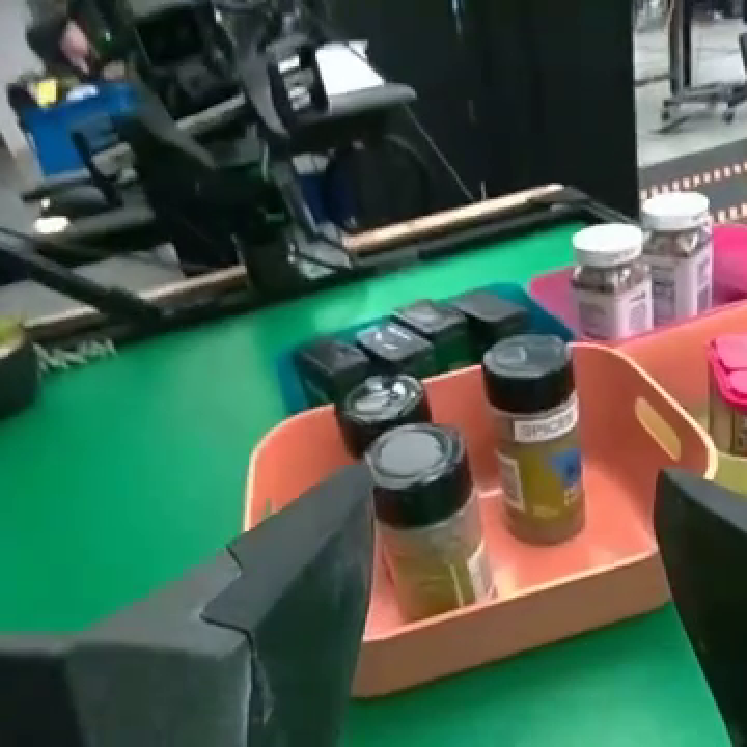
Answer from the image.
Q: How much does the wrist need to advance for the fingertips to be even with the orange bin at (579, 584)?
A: The orange bin at (579, 584) is 13.5 centimetres ahead.
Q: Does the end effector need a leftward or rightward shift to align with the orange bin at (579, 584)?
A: My answer: right.
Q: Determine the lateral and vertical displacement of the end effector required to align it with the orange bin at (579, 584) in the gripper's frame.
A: It's 4.1 centimetres to the right and 12.3 centimetres down.
